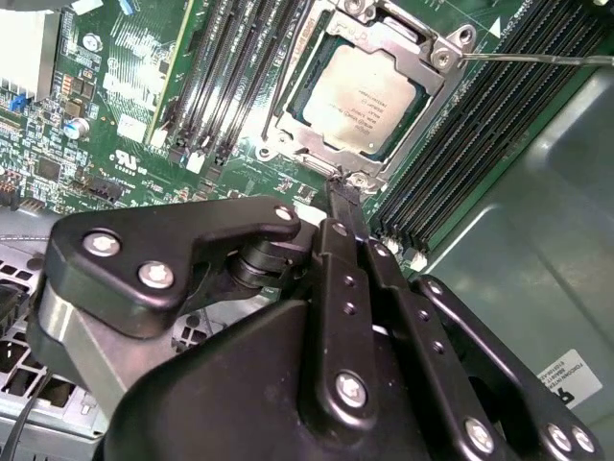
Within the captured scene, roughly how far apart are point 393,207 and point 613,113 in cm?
10.6

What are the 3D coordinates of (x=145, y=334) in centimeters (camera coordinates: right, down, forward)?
(-3.0, 2.0, 7.0)

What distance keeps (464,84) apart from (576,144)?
0.058 m

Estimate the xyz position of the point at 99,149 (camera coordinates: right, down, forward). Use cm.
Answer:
(-11.1, -4.2, 20.2)

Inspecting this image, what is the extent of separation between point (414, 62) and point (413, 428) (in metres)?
0.151

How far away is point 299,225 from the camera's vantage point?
0.387 feet

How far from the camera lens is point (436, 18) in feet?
0.539

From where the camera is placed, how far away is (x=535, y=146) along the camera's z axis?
0.194m

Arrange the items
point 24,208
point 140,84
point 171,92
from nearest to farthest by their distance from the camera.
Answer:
point 171,92
point 140,84
point 24,208

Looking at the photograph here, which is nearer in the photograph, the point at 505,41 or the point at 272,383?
the point at 272,383

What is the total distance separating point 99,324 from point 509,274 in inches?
6.75

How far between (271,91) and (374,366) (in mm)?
146

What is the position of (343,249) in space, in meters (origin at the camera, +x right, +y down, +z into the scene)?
(0.011, 0.006, 0.111)

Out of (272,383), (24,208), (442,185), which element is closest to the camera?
(272,383)

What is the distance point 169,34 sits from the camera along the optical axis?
17.0 centimetres

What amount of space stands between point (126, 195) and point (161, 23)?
96 millimetres

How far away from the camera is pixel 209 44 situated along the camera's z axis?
0.169 meters

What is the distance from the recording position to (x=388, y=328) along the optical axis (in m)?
0.097

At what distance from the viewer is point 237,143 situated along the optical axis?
0.648 ft

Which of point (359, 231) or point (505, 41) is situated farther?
point (505, 41)

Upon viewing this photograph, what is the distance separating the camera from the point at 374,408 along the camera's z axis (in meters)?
0.062

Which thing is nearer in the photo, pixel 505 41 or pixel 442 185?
pixel 505 41

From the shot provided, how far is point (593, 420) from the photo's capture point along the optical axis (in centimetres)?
12.1
